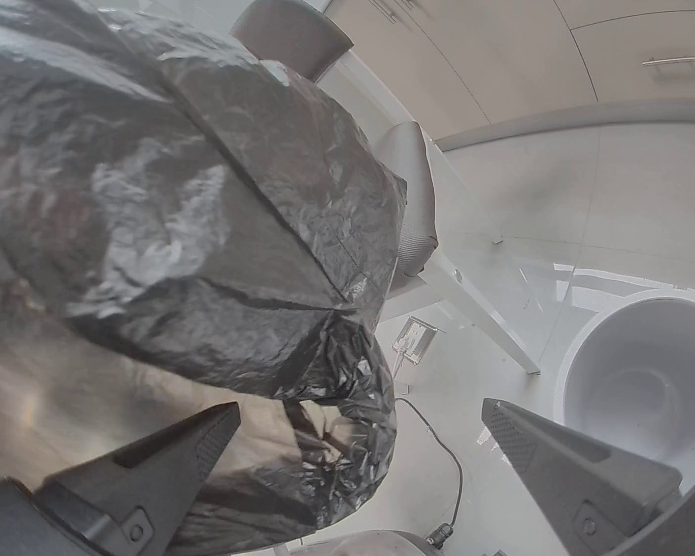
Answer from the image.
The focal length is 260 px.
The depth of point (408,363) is 69 centimeters.
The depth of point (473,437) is 45 centimeters.
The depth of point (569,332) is 40 centimeters.
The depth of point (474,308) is 28 centimeters.
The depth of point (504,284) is 58 centimeters.
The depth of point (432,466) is 48 centimeters.
